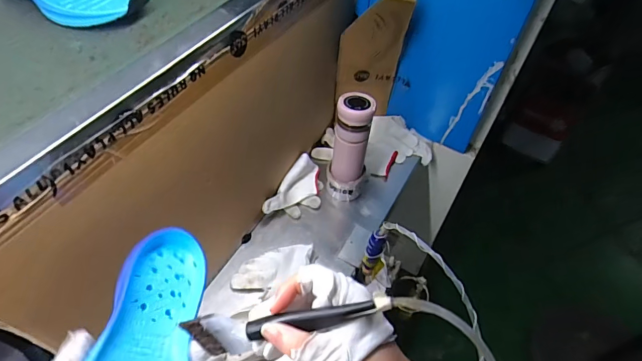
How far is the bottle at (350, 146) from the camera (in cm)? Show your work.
Edges: (358, 91), (339, 200)
True size ≈ 22.0 cm
Size in the image = √((358 − 339)² + (200 − 91)²) = 111 px
Focal length ≈ 400 px
Distance = focal length × true size / size in the image = 400 × 22.0 / 111 = 79.3 cm
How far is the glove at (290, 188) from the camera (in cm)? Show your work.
Edges: (309, 155), (264, 214)
True size ≈ 15.5 cm
Size in the image = √((309 − 264)² + (214 − 155)²) = 74 px
Distance = focal length × true size / size in the image = 400 × 15.5 / 74 = 83.8 cm
